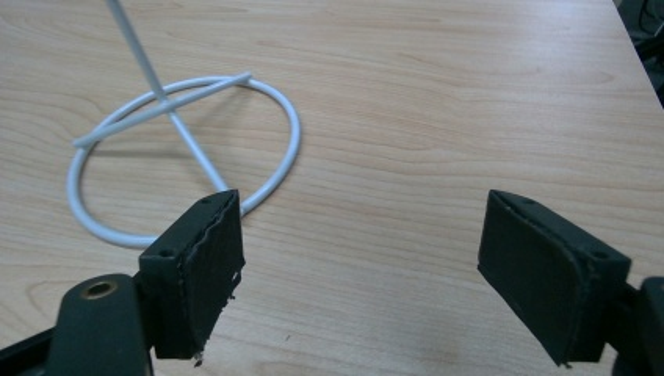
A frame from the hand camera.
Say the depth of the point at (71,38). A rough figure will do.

12 inches from the camera.

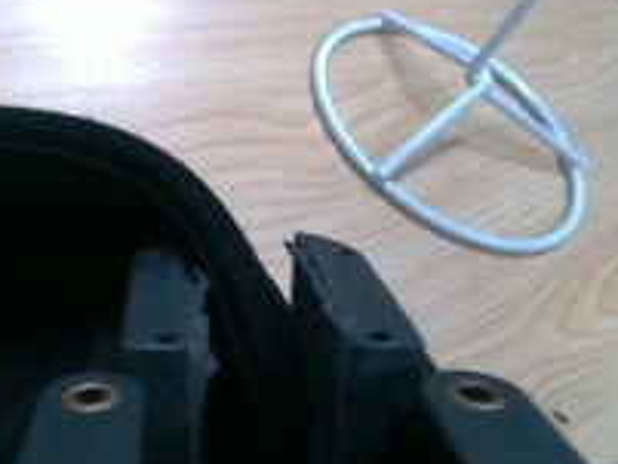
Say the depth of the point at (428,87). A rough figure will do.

13 inches from the camera.

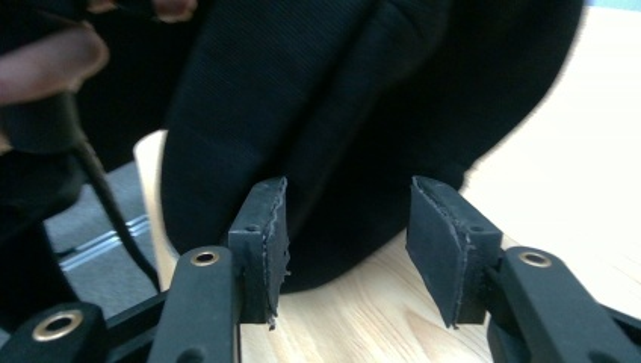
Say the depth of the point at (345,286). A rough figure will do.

8 inches from the camera.

